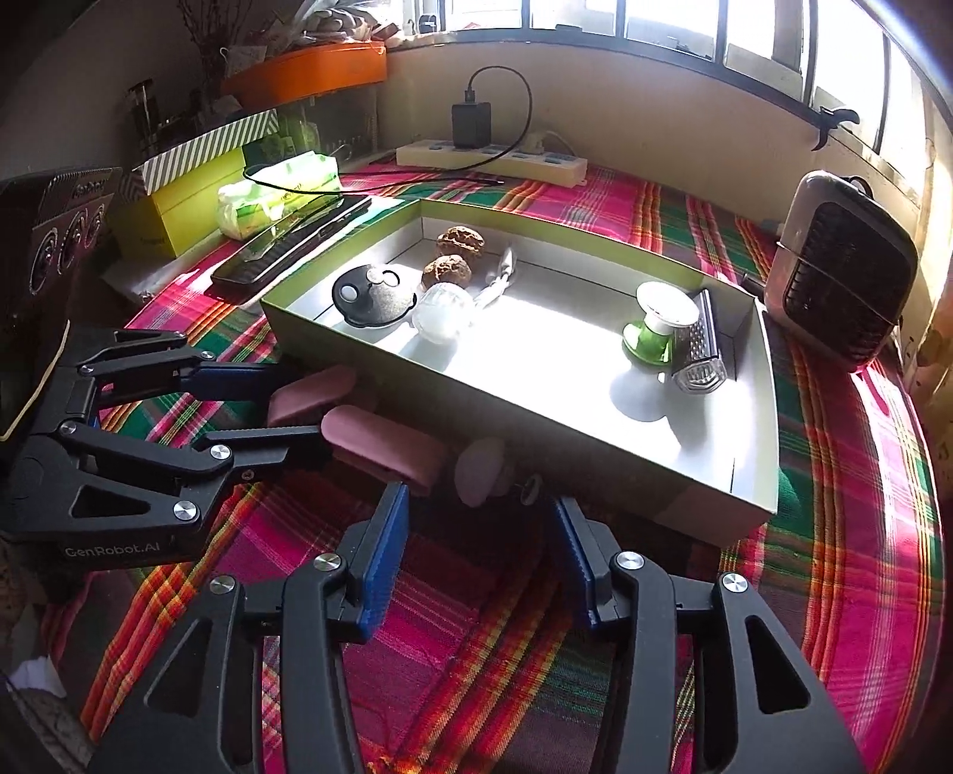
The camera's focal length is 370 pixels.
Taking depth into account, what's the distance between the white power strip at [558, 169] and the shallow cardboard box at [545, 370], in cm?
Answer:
30.8
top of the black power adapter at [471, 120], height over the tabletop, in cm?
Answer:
9.1
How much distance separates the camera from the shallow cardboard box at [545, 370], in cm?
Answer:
17.5
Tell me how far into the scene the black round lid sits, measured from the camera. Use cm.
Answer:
18.6
